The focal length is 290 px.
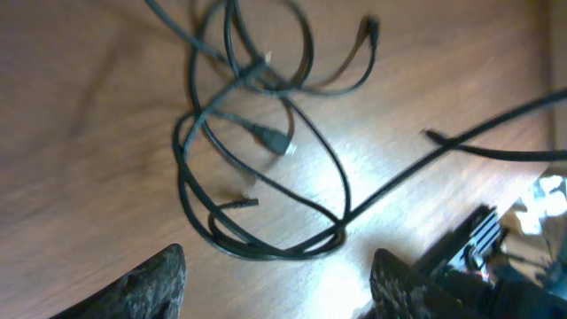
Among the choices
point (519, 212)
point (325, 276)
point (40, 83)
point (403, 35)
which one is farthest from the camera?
point (519, 212)

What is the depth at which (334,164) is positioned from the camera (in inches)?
13.73

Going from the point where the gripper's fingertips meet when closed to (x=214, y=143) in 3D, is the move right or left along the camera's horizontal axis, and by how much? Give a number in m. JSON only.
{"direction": "left", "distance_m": 0.064}

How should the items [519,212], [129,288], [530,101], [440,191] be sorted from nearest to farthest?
[129,288], [440,191], [530,101], [519,212]

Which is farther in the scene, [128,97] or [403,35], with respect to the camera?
[403,35]

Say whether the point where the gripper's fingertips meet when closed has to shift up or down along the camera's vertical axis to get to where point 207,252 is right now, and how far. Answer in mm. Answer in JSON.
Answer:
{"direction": "down", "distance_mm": 56}

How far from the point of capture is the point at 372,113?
0.374 meters

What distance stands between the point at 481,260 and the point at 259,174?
44.4 centimetres

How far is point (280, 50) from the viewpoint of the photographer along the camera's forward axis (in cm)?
29.8

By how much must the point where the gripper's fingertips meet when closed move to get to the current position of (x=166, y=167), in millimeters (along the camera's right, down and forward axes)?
(-102, -27, 155)

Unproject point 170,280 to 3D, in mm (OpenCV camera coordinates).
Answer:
(-33, 35, 83)

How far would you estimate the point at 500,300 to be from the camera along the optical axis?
0.359 metres

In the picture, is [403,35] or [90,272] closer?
[90,272]

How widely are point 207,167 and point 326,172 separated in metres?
0.143

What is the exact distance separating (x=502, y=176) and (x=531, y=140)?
144mm

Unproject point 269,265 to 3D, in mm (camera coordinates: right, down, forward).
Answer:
(-16, 115, 315)

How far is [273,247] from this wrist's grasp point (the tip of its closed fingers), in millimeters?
213

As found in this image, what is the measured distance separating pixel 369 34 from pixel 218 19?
19.6 cm

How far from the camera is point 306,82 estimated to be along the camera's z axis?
318 millimetres

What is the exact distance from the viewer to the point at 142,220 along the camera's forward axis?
0.802 feet

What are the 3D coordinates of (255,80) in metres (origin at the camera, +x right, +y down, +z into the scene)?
(-0.028, -0.080, 0.287)

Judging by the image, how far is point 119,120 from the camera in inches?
9.04

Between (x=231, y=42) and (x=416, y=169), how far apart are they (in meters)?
0.316

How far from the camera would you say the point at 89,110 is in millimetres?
219

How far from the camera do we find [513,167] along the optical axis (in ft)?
1.971

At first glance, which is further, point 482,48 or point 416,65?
point 482,48

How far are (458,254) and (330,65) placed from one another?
372 millimetres
